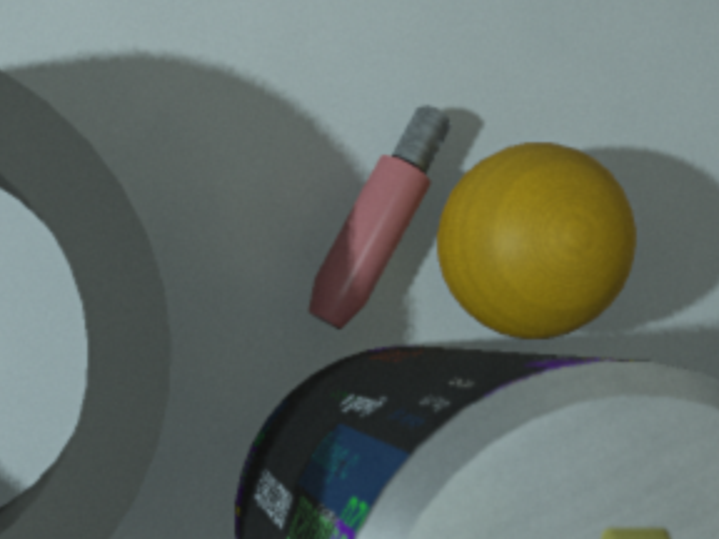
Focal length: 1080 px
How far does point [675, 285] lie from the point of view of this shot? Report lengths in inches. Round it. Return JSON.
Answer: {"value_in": 10}
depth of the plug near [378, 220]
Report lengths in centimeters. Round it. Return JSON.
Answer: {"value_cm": 22}
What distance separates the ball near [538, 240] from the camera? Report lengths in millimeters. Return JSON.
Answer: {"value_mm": 203}
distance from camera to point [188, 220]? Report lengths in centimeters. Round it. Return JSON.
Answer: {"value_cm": 23}
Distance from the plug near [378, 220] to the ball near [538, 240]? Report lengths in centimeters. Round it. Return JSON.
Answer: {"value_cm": 4}
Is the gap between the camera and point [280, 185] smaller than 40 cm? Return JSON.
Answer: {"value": true}
